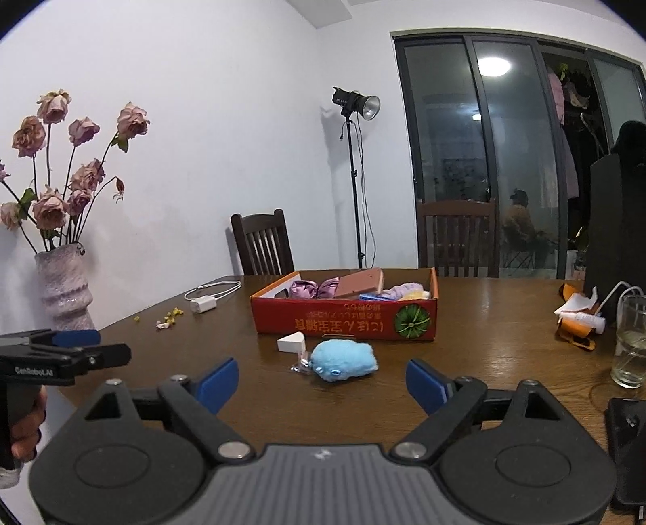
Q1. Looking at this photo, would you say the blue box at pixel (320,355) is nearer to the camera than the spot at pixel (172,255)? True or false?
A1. Not found

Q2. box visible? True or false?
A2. True

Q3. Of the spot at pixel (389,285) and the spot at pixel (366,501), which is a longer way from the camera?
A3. The spot at pixel (389,285)

